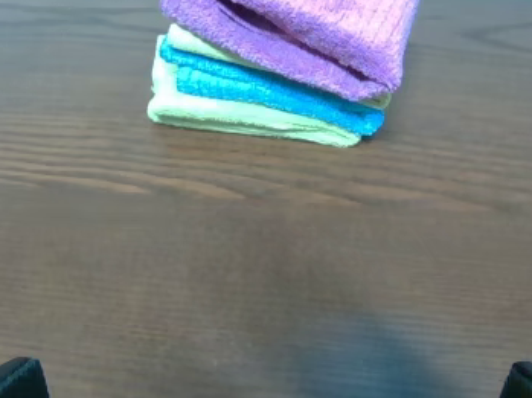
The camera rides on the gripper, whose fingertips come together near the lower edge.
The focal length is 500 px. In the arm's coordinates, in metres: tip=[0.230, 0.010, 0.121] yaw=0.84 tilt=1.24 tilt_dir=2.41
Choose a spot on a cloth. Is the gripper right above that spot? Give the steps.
Cloth: at (301, 0)
Going straight down, the gripper lands: below the picture
Gap right in the picture ~ 0.020 m
Gap up in the picture ~ 0.268 m
Picture right, in the arm's axes = (cos(yaw), sin(yaw)) = (cos(0.84), sin(0.84)) = (0.667, 0.745)
Picture up, in the arm's axes = (-sin(yaw), cos(yaw)) = (-0.745, 0.667)
Move = gap right * picture right + gap up * picture up = 0.020 * (0.667, 0.745) + 0.268 * (-0.745, 0.667) = (-0.186, 0.194) m
New position = tip + move = (0.230, 0.010) + (-0.186, 0.194) = (0.044, 0.204) m
Distance to move = sqrt((-0.186)**2 + 0.194**2) = 0.269 m
Lined up (within 0.02 m)? 0.269 >= 0.02, so no
